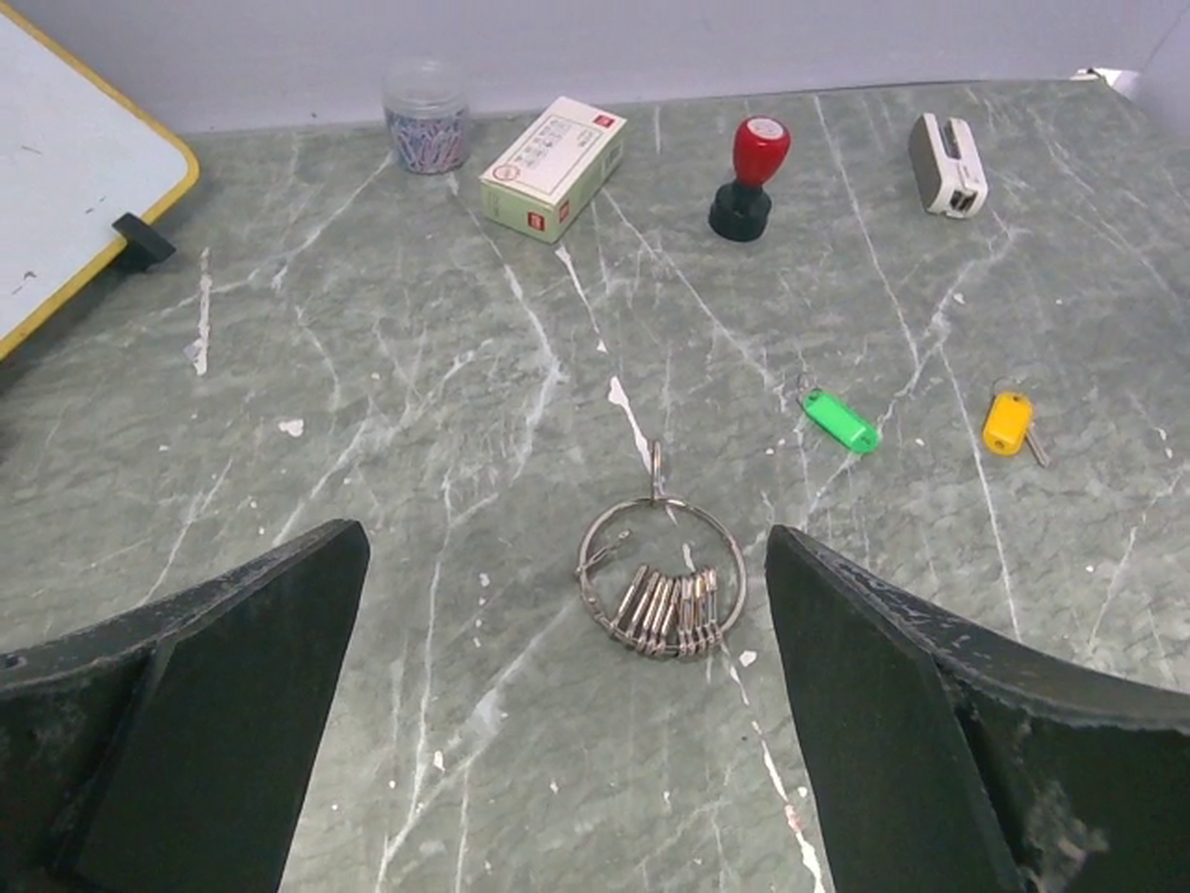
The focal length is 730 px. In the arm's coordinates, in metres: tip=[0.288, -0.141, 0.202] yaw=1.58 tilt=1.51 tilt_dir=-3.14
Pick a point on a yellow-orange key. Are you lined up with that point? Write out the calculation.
Yellow-orange key: pixel (1010, 417)
Going straight down, the gripper lands at: (543, 767)
Offset right in the picture ≈ 0.268 m
Offset up in the picture ≈ 0.205 m
Picture right, in the arm's axes = (cos(yaw), sin(yaw)) = (cos(1.58), sin(1.58)) = (-0.009, 1.000)
Picture up, in the arm's axes = (-sin(yaw), cos(yaw)) = (-1.000, -0.009)
Move = offset right × picture right + offset up × picture up = 0.268 × (-0.009, 1.000) + 0.205 × (-1.000, -0.009) = (-0.207, 0.266) m
Target = tip + move = (0.288, -0.141) + (-0.207, 0.266) = (0.081, 0.125) m
Length of the move = √((-0.207)² + 0.266²) = 0.337 m
Lined up (within 0.02 m)? 0.337 ≥ 0.02, so no
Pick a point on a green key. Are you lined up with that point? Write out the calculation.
Green key: pixel (824, 408)
Going straight down, the gripper lands at: (543, 767)
Offset right in the picture ≈ 0.153 m
Offset up in the picture ≈ 0.202 m
Picture right, in the arm's axes = (cos(yaw), sin(yaw)) = (cos(1.58), sin(1.58)) = (-0.009, 1.000)
Picture up, in the arm's axes = (-sin(yaw), cos(yaw)) = (-1.000, -0.009)
Move = offset right × picture right + offset up × picture up = 0.153 × (-0.009, 1.000) + 0.202 × (-1.000, -0.009) = (-0.203, 0.151) m
Target = tip + move = (0.288, -0.141) + (-0.203, 0.151) = (0.085, 0.010) m
Length of the move = √((-0.203)² + 0.151²) = 0.253 m
Lined up (within 0.02 m)? 0.253 ≥ 0.02, so no
